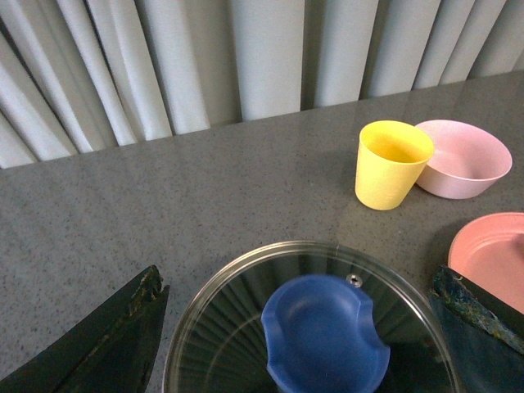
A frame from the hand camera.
In the gripper's frame, where vertically is the blue knob @ column 324, row 336 compared with the gripper's line of pointing?
Down 6.6 centimeters
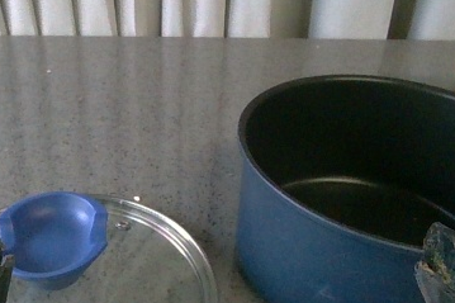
In the gripper's frame, where vertically is the blue knob compared with the gripper's line of pointing?
Down 11.3 centimeters
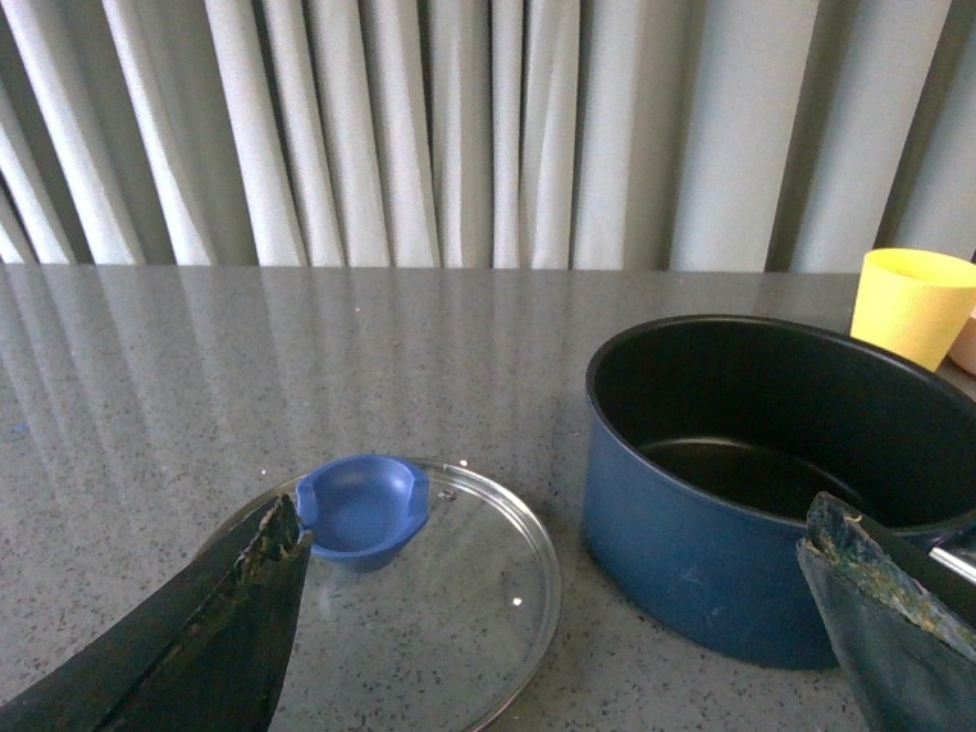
In the gripper's frame, where vertically is the pot @ column 717, row 580 compared with the gripper's line of pointing?
Down 10.8 centimeters
